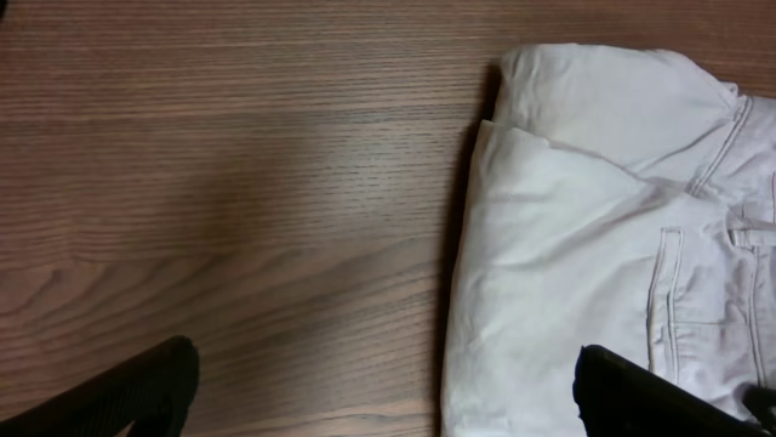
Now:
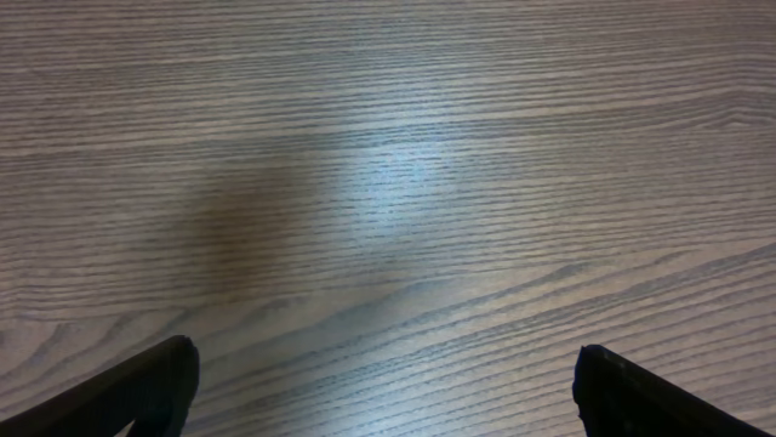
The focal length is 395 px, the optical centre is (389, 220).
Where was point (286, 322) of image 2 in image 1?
[300, 269]
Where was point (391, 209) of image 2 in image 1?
[389, 176]
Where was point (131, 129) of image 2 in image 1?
[174, 101]
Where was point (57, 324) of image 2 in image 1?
[106, 265]
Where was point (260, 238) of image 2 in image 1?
[279, 197]
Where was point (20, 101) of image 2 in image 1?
[81, 75]
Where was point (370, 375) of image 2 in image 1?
[369, 316]
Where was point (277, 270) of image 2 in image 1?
[293, 224]
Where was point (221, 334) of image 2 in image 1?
[244, 277]
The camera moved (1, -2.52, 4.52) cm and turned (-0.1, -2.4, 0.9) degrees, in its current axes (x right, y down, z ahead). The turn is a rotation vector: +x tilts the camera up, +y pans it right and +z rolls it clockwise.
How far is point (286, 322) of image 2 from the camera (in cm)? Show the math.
Match in image 1: (300, 269)
Lens distortion: small
Without the rotation = (300, 269) rotated by (0.1, 2.4, -0.9) degrees = (318, 269)
Parallax in y = 269 - 322 = -53 px
Pixels from centre = 269 - 220 = 49 px
Depth = (focal length * move down - pixels from centre * move ahead) / parallax = (395 * (-2.52) - 49 * 4.52) / (-53) = (-995.4 - 221.48) / (-53) = -1216.88 / (-53) = 23.0 cm
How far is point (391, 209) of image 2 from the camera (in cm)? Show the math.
Match in image 1: (389, 176)
Lens distortion: small
Without the rotation = (389, 176) rotated by (0.1, 2.4, -0.9) degrees = (405, 175)
Parallax in y = 175 - 209 = -34 px
Pixels from centre = 175 - 220 = -45 px
Depth = (focal length * move down - pixels from centre * move ahead) / parallax = (395 * (-2.52) - (-45) * 4.52) / (-34) = (-995.4 - (-203.4)) / (-34) = -792 / (-34) = 23.3 cm
